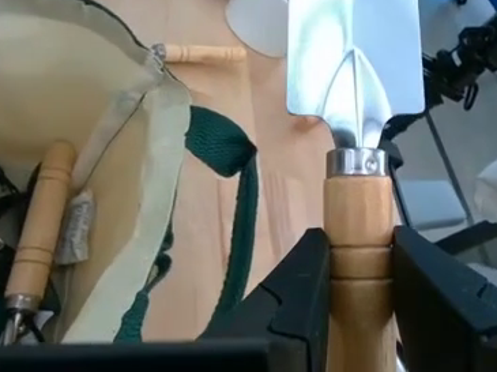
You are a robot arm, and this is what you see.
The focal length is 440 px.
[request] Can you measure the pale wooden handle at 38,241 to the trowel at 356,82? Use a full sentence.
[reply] From the pale wooden handle at 38,241 to the trowel at 356,82 it is 197 mm.
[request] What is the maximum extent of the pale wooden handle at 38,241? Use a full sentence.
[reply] Tip to tip, the pale wooden handle at 38,241 measures about 76 mm.
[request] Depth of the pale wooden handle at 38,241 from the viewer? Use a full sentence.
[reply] Looking through the camera, the pale wooden handle at 38,241 is about 219 mm away.
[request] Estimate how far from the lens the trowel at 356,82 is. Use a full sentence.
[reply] From the viewpoint of this photo, the trowel at 356,82 is 101 mm away.
